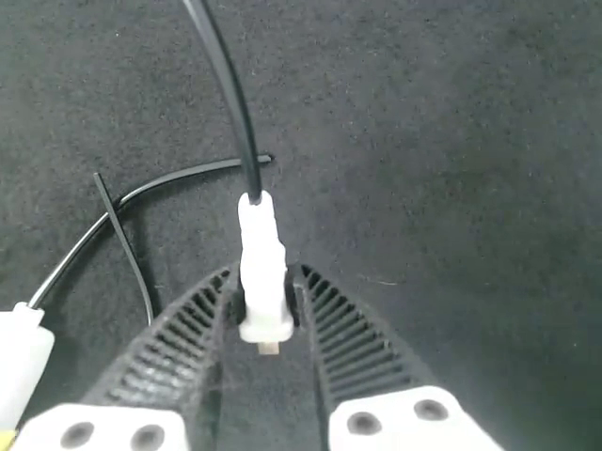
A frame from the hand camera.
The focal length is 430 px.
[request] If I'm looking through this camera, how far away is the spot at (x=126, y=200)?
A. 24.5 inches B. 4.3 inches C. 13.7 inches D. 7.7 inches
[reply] D.
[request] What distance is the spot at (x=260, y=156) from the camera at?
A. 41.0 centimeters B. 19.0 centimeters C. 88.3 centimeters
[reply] B.
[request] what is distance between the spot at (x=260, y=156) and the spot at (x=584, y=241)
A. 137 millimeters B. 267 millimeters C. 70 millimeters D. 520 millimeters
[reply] A.
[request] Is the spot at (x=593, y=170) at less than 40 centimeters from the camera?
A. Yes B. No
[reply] A.
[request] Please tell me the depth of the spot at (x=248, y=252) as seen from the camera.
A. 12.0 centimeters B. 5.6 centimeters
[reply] A.
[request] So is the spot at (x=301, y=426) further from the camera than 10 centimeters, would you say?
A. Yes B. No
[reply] A.
